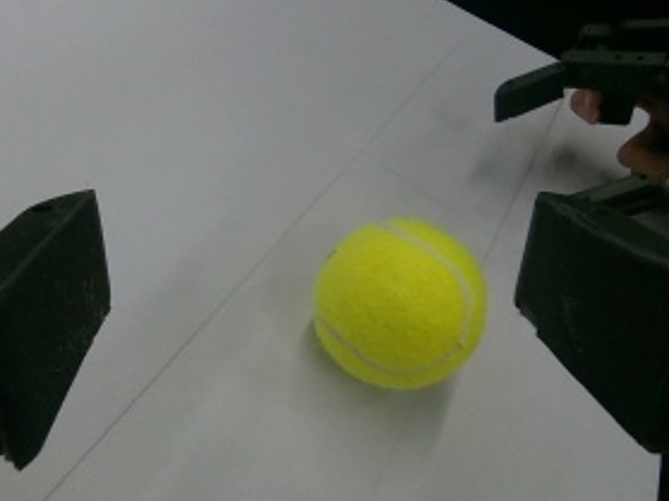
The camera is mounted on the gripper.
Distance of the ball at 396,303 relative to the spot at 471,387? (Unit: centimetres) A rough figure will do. Approximately 8 centimetres.
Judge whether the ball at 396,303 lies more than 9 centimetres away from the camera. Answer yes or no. Yes.
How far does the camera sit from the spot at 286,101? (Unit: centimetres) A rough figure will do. 32 centimetres or so.
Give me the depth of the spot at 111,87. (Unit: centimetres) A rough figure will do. The depth is 28 centimetres.
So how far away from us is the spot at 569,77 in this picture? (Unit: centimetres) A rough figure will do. 32 centimetres.
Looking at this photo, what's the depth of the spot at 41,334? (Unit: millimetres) Its depth is about 74 millimetres.
